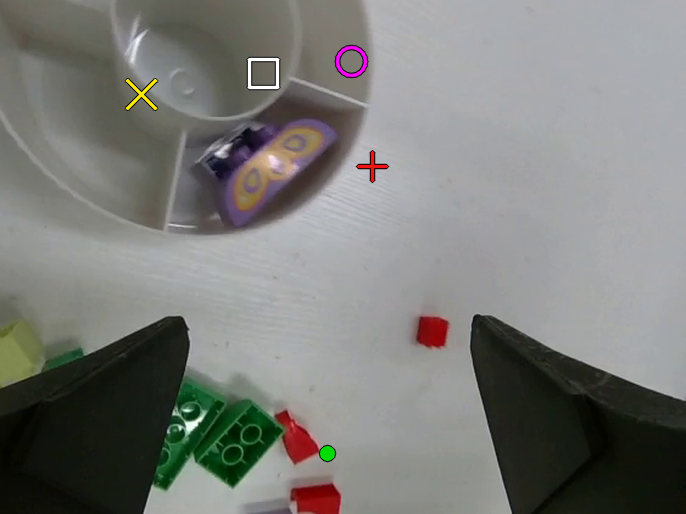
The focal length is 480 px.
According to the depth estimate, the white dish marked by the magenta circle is 220mm from the camera.
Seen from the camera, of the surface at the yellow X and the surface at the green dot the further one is the surface at the green dot.
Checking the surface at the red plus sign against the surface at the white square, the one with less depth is the surface at the white square.
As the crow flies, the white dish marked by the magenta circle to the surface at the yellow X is 93mm.
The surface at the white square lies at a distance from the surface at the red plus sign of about 140mm.
